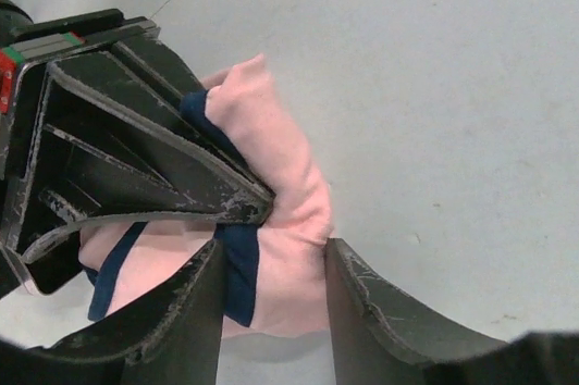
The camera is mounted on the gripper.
the cloth at pixel (134, 253) side relative to gripper (left/right) = Left.
the cloth at pixel (134, 253) depth = 0.188 meters.
